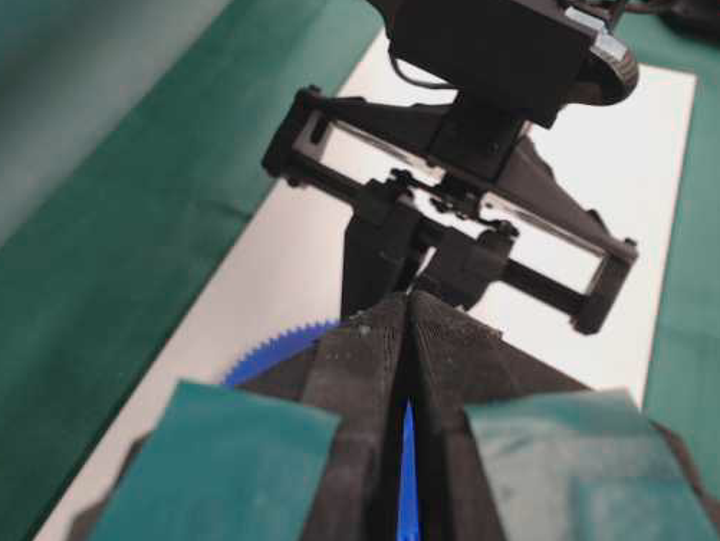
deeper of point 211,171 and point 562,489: Point 211,171.
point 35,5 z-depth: 43 centimeters.
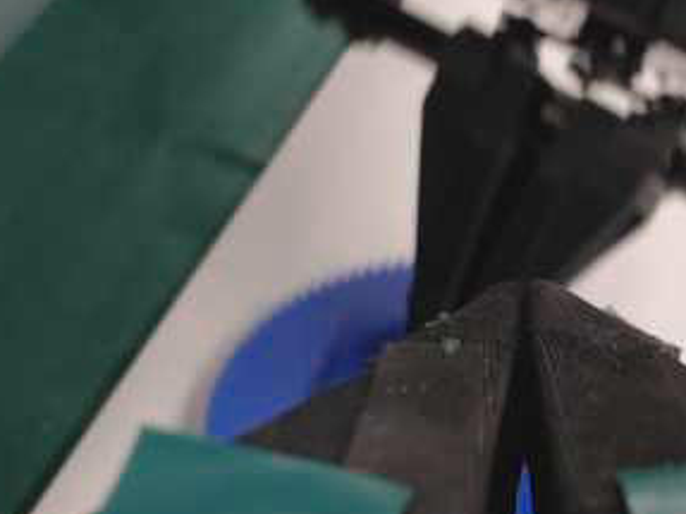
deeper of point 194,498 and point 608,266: Point 608,266.
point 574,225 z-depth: 30 centimeters.
